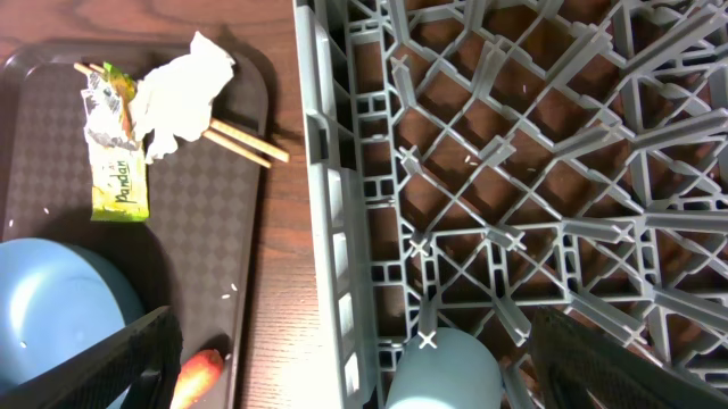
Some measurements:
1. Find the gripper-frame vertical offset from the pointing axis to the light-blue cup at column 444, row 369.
Down 10.8 centimetres.
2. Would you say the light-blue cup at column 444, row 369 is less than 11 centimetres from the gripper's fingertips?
Nope.
